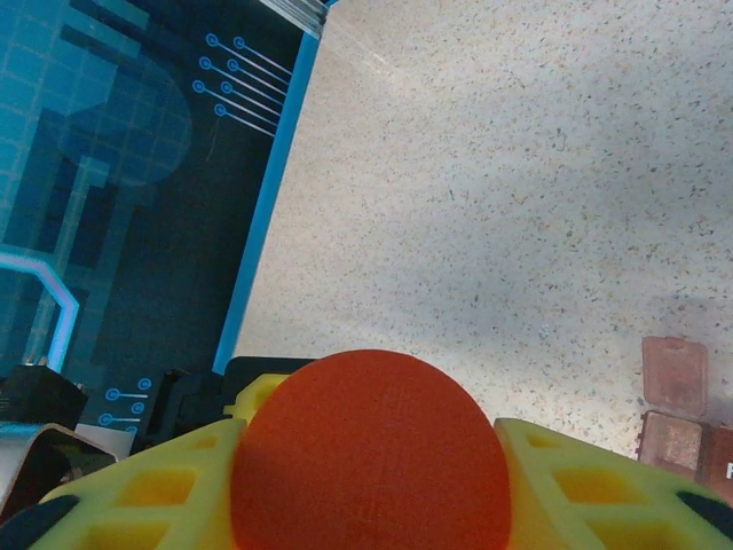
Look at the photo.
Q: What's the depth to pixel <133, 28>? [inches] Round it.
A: 24 inches
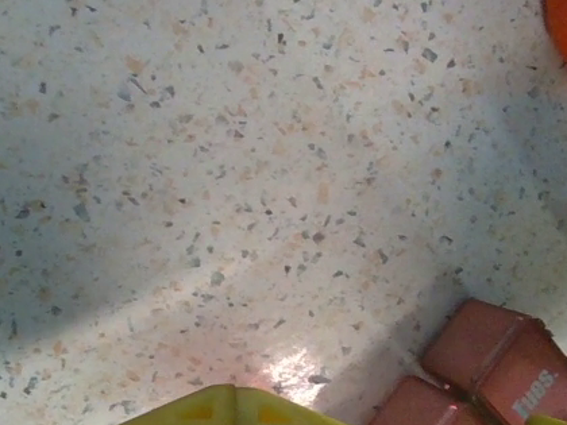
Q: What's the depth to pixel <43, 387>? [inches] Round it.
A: 4 inches
